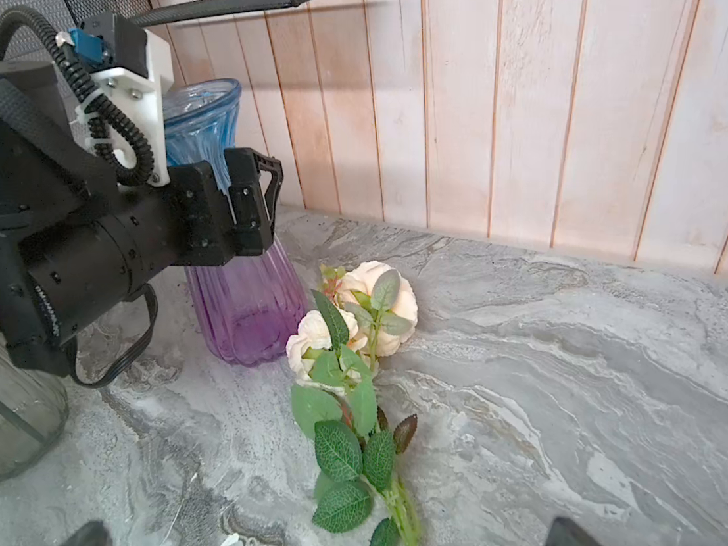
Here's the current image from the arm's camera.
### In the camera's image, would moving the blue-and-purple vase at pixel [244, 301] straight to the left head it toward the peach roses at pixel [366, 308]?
no

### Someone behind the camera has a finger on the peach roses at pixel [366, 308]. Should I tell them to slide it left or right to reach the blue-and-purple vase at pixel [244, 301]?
left

